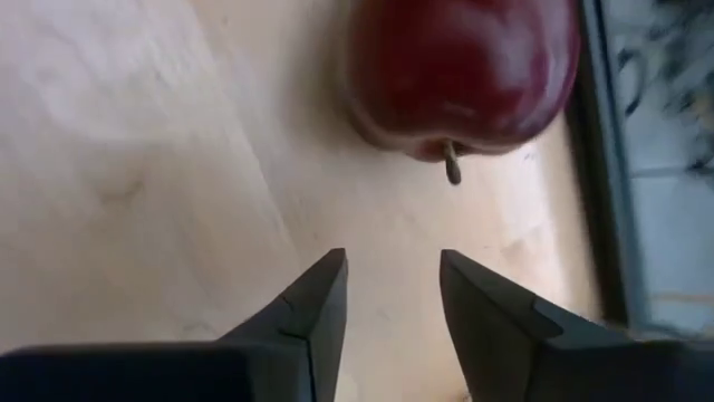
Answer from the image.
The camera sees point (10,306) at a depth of 10 centimeters.
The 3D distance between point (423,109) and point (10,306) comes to 13 centimeters.
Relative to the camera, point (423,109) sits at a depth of 10 centimeters.
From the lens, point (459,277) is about 9 centimeters away.
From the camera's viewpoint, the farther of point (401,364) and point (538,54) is point (401,364).
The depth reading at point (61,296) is 10 centimeters.
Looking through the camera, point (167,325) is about 12 centimeters away.
